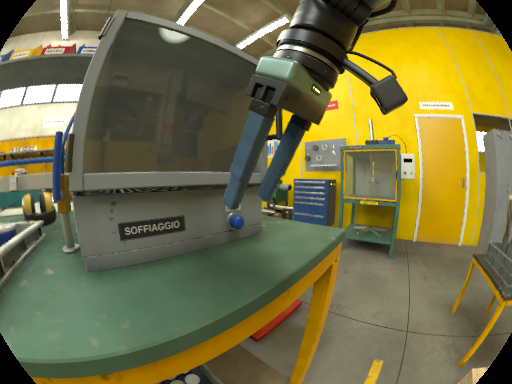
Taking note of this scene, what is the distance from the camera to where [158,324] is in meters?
0.089

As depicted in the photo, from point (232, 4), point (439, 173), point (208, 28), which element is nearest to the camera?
point (439, 173)

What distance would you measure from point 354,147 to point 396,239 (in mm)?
1771

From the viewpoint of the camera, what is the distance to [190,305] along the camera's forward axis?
11.9 cm

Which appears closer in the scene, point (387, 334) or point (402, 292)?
point (387, 334)

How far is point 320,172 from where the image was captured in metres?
3.297

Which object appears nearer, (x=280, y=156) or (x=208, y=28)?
(x=280, y=156)

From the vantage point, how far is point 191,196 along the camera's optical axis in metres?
0.228

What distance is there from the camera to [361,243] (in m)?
2.298

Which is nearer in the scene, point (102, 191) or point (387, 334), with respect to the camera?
point (102, 191)

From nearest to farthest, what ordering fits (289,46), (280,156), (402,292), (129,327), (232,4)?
(129,327), (289,46), (280,156), (402,292), (232,4)

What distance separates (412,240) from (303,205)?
6.978 feet

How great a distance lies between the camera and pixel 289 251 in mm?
240

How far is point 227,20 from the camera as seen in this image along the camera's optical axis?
2565 mm

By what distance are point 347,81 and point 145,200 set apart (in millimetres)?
3817

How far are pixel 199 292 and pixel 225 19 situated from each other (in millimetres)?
4639

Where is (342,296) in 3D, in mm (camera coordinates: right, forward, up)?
(727, 1173, -878)

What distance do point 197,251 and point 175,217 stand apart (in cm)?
6.1

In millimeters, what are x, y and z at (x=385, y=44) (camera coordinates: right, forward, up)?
(2534, 1880, 2886)

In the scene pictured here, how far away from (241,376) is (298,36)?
920 mm

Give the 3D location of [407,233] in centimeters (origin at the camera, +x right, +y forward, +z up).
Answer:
(255.1, 213.0, -69.9)

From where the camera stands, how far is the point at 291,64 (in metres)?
0.101

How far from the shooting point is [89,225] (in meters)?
0.130
